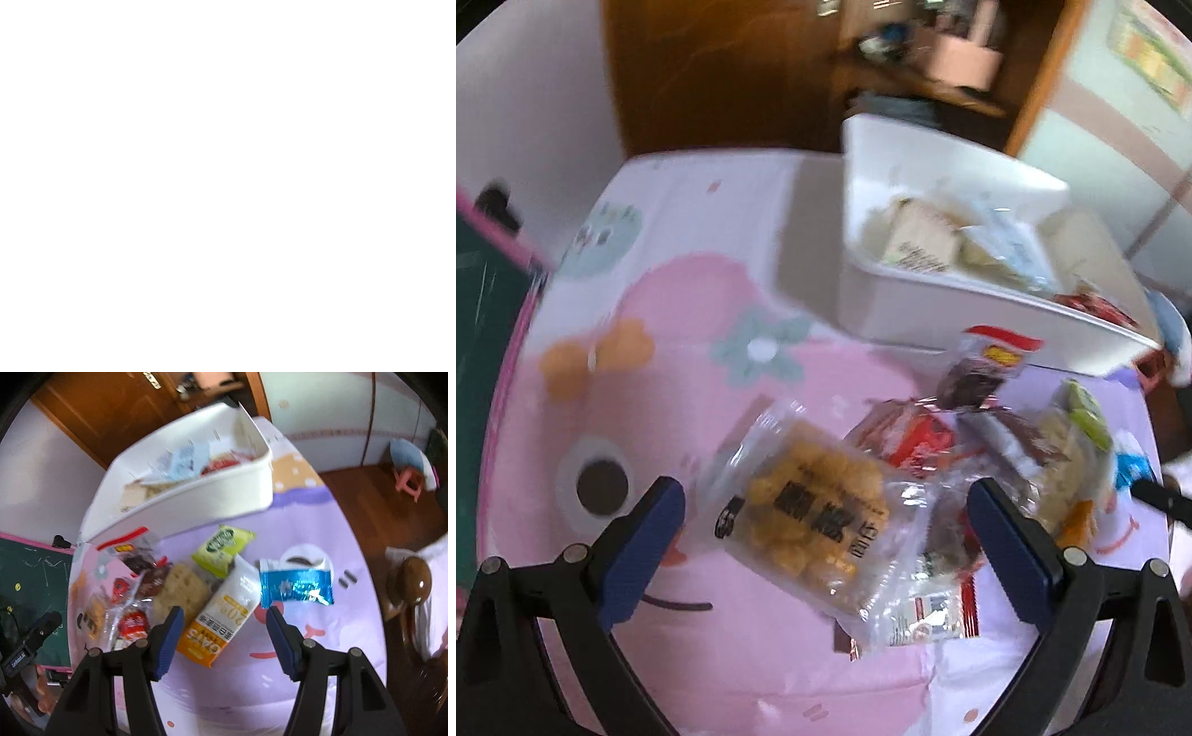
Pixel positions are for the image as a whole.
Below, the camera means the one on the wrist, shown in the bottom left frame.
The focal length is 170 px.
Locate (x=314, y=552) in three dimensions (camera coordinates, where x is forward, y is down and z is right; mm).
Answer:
(179, -14, 103)

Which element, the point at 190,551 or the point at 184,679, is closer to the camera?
the point at 184,679

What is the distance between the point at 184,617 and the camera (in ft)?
0.577

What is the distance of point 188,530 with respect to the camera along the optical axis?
0.244m

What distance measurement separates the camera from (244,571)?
17.3 cm

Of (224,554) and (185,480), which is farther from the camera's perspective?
(185,480)

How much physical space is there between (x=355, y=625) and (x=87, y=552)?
22.06 inches

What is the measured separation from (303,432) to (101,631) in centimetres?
110.8

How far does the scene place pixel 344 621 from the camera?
0.144 metres

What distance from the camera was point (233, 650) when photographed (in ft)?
0.570

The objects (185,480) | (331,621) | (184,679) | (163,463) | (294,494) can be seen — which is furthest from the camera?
(163,463)

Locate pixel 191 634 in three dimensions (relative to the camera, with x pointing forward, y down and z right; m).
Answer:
(0.162, 0.071, -0.034)

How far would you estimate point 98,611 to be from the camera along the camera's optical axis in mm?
207

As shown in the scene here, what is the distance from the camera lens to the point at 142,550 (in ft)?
0.685

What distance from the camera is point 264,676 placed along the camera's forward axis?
15.4 cm

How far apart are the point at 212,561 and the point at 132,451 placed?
1.139ft
